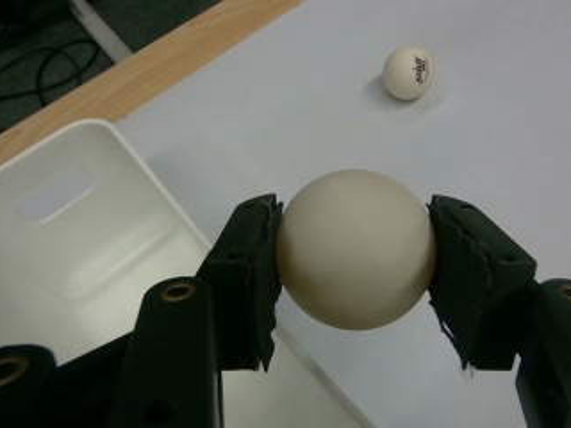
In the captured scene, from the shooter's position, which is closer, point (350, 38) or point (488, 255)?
point (488, 255)

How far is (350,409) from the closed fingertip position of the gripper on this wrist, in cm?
13.9

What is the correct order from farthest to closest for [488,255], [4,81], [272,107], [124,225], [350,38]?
[4,81]
[350,38]
[272,107]
[124,225]
[488,255]

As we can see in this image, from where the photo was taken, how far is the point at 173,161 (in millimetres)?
319

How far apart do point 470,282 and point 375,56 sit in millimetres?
309

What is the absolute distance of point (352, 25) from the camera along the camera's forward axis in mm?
363

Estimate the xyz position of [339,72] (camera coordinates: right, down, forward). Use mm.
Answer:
(48, -125, 337)

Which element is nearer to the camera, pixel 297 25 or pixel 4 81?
pixel 297 25

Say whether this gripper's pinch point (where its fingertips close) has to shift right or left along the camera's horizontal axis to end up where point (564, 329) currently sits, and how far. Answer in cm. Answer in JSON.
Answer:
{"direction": "right", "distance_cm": 2.4}

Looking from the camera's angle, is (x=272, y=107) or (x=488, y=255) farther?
(x=272, y=107)

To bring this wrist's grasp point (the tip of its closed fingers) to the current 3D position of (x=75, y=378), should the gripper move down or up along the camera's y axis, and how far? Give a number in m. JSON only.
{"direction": "down", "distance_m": 0.019}

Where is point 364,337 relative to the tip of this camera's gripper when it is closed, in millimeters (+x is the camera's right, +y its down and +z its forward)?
(29, 67, 118)

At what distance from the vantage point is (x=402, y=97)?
297 mm

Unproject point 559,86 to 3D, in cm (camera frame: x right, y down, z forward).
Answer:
(22.1, -10.3, 29.4)

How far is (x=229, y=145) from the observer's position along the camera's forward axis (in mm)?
318

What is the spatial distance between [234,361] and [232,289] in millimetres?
17

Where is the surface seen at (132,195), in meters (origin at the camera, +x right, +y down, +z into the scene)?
(-0.099, -0.012, 0.262)

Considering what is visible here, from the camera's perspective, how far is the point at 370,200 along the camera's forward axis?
0.090 metres

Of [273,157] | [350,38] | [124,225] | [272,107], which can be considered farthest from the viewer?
[350,38]

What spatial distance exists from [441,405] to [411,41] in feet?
0.971

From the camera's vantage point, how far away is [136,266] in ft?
0.906

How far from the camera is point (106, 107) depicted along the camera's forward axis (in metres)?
0.393

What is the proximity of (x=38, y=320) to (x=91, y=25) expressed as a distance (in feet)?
5.134

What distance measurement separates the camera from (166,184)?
31.0 cm

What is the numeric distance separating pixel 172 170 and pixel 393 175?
172 millimetres

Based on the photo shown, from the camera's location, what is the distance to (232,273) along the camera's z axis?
0.247ft

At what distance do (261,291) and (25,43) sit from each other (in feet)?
6.161
